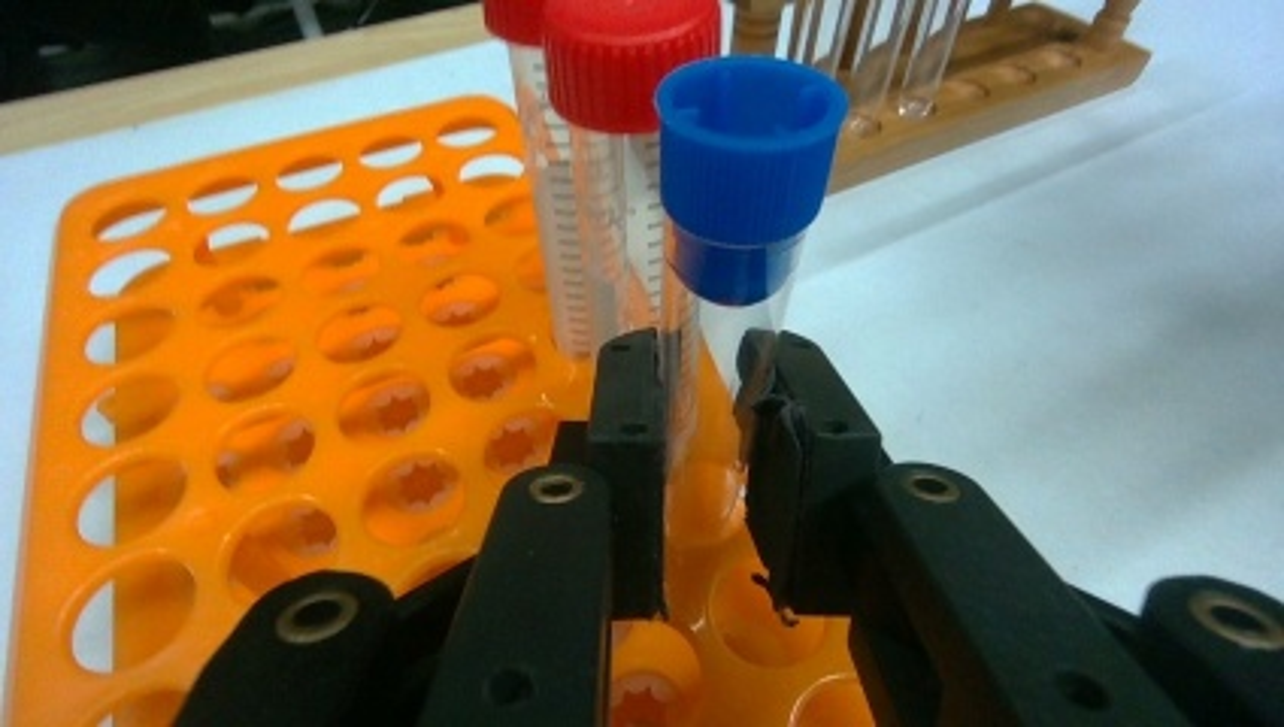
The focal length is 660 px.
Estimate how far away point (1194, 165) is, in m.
0.268
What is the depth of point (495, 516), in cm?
6.7
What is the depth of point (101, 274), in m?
0.159
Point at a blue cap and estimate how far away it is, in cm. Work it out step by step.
Pixel: (752, 107)
Endpoints: (661, 181), (825, 181)
Apparent size = 825 - 661 = 164 px
Physical size ≈ 1.3 cm
Distance from the camera = focal length * physical size / apparent size = 660 * 1.3 / 164 = 5.2 cm
